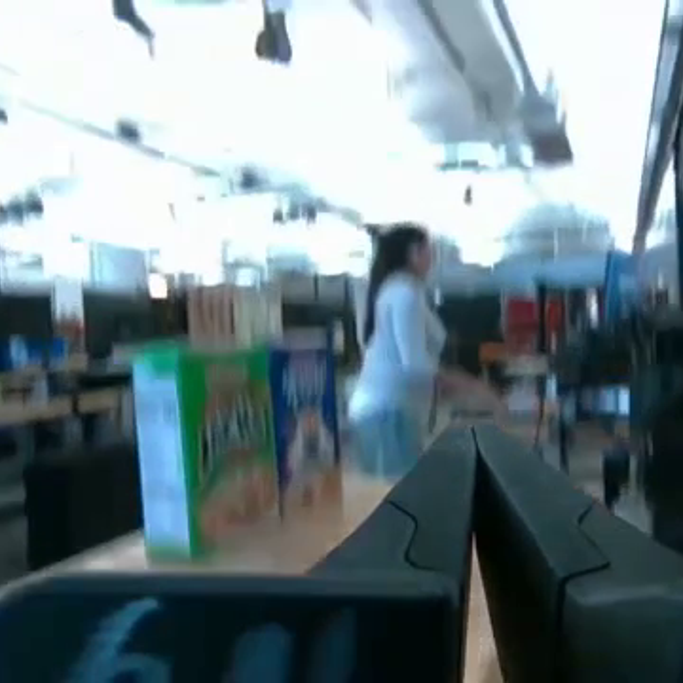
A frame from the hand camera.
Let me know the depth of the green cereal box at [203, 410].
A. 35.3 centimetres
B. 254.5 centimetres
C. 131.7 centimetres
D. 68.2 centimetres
A
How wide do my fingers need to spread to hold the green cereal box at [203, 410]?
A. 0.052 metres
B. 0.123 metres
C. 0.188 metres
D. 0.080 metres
D
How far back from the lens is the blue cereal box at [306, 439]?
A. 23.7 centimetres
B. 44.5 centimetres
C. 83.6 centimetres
B
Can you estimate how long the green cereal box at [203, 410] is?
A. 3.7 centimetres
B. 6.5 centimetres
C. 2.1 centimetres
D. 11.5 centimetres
D
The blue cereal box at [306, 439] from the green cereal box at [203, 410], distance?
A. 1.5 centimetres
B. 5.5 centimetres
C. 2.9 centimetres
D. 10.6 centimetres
D
